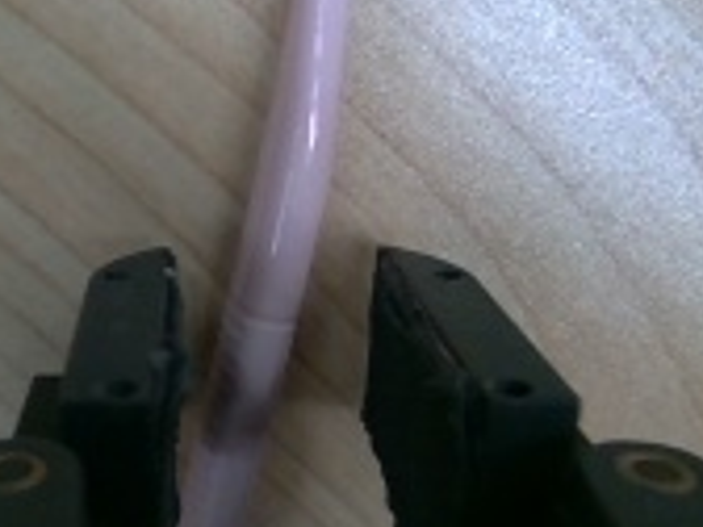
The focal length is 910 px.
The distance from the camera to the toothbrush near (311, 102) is 4.2 inches.
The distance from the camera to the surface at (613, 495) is 2.7 inches.
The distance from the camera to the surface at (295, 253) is 4.3 inches.
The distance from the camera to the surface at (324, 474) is 4.7 inches.
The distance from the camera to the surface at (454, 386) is 3.0 inches.
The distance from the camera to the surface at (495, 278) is 4.6 inches.
